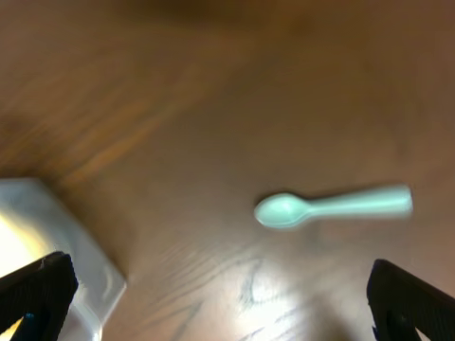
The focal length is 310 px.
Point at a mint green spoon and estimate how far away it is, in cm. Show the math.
Location: (283, 209)
Edge pixels: (255, 213), (411, 199)
Size in pixels = √((411 - 255)² + (213 - 199)²) = 157 px
Real size ≈ 16.4 cm
Depth = focal length × real size / size in pixels = 310 × 16.4 / 157 = 32.4 cm
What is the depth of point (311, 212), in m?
0.324
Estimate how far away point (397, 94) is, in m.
0.313
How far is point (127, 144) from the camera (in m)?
0.338
